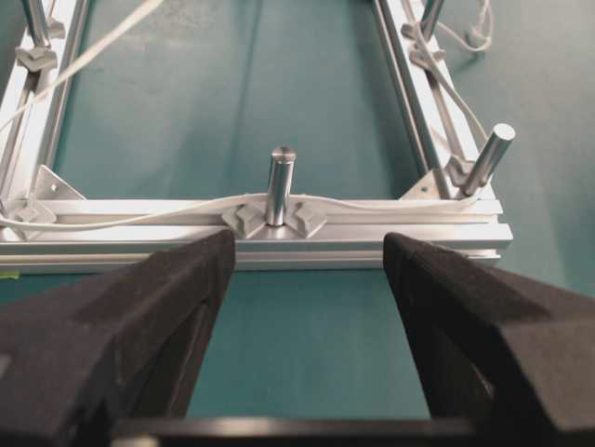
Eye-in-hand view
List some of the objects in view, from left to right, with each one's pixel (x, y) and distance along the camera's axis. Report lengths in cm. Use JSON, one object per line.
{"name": "silver metal rod", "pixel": [38, 29], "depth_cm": 39.2}
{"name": "silver metal rod", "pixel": [49, 142], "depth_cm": 37.2}
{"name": "silver metal rod", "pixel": [283, 158], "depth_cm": 29.0}
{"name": "white cable", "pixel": [403, 206], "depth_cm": 34.4}
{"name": "silver metal rod", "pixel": [408, 98], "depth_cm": 43.5}
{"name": "white cable", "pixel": [421, 45], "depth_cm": 44.0}
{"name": "silver aluminum frame", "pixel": [438, 129], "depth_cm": 40.1}
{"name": "white cable", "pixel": [482, 16], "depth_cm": 53.7}
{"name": "silver metal rod", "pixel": [501, 136], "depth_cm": 31.8}

